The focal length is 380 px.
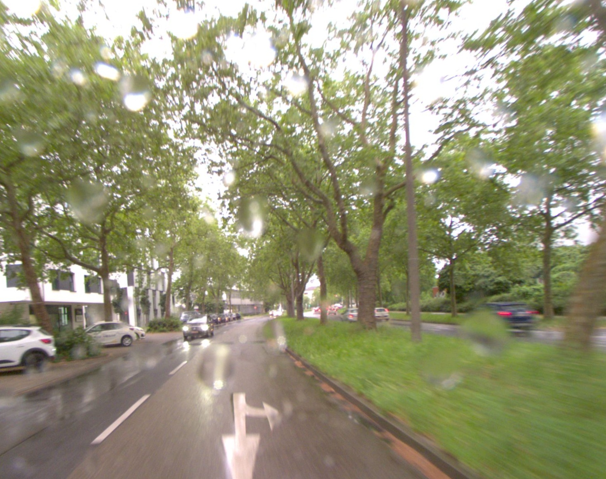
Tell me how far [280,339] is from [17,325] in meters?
11.3

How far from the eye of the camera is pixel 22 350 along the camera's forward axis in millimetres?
9774

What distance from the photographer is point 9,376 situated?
10.1 m

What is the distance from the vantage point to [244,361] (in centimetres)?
1184

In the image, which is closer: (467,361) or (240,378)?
(467,361)

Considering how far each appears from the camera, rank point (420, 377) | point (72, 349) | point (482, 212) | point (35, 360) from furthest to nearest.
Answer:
point (482, 212), point (72, 349), point (35, 360), point (420, 377)

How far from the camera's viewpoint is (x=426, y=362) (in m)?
8.59

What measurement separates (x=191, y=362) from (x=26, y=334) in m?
5.41

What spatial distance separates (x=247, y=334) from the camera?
25.5 metres

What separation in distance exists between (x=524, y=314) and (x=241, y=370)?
16.0 m

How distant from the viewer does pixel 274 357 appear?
12.8m

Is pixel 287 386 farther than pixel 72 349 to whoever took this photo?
No

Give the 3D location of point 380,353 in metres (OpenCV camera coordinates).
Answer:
(1.85, 2.83, 9.55)

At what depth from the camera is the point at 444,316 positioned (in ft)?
111

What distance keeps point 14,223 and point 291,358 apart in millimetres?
11158

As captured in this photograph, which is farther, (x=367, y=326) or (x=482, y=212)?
(x=482, y=212)

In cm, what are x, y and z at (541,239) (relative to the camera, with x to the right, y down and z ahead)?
(1645, 40, 3146)

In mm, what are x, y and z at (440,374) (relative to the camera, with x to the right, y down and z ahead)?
(2425, 2470, 7135)

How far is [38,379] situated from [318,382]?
329 inches

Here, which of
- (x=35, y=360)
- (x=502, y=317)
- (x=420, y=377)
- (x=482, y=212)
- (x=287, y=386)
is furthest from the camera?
(x=482, y=212)

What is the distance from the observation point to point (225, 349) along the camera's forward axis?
1623cm

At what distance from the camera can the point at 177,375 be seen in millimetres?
9595

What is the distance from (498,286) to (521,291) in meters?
6.14
